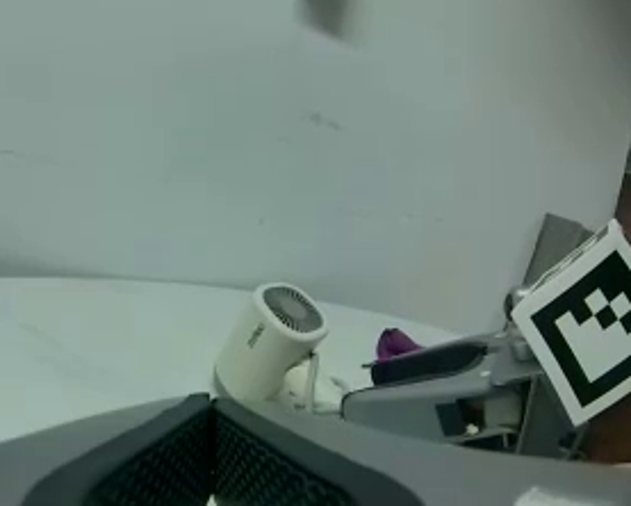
[request] I'm trying to figure out if the spot at pixel <14, 203> or the spot at pixel <244, 443> is closer to the camera. Which?
[reply] spot at pixel <244, 443>
[request] Tell me the distance from the camera to the spot at pixel <103, 51>. Answer in centimeters. Round it. Leave out the unit.
[reply] 39
[request] Is it the spot at pixel <347, 142> or the spot at pixel <110, 169> that's closer to the camera?
[reply] spot at pixel <110, 169>
[request] Looking at this photo, is the spot at pixel <169, 153> farther from the camera than the spot at pixel <429, 51>? Write 1 for yes and 0 for no.
[reply] 0
